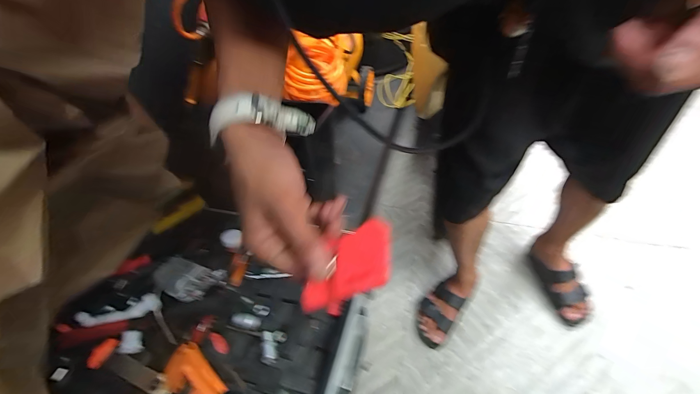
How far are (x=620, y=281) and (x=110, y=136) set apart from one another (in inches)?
51.94

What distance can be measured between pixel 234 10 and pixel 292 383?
1.405 feet

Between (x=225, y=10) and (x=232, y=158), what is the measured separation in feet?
0.384

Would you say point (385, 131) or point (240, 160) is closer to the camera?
point (240, 160)

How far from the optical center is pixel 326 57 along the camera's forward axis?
61.3 centimetres

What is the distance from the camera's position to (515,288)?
815mm

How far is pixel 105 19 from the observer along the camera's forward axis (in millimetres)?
264

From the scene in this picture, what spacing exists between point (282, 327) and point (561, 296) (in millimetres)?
718

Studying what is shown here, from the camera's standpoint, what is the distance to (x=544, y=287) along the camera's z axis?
79.5 centimetres

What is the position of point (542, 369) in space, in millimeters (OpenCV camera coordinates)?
(446, 400, 693)

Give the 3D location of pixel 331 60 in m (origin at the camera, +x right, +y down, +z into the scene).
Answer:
(-0.038, -0.282, 0.620)

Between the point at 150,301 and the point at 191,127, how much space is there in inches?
14.20

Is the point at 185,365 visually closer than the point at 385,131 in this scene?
Yes

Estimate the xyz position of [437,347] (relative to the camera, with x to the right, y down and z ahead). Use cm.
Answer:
(21.7, 37.3, 74.0)

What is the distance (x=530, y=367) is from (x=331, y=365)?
57.3cm

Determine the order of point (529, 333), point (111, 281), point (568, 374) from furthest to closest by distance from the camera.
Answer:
1. point (529, 333)
2. point (568, 374)
3. point (111, 281)

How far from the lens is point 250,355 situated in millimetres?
422

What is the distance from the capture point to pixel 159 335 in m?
0.412

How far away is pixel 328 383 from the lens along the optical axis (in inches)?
14.93

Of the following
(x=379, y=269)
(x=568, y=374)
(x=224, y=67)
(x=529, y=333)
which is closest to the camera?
(x=379, y=269)

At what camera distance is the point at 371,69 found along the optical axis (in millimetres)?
1051

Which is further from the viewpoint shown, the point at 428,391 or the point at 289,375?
the point at 428,391

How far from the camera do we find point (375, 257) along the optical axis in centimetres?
21.2
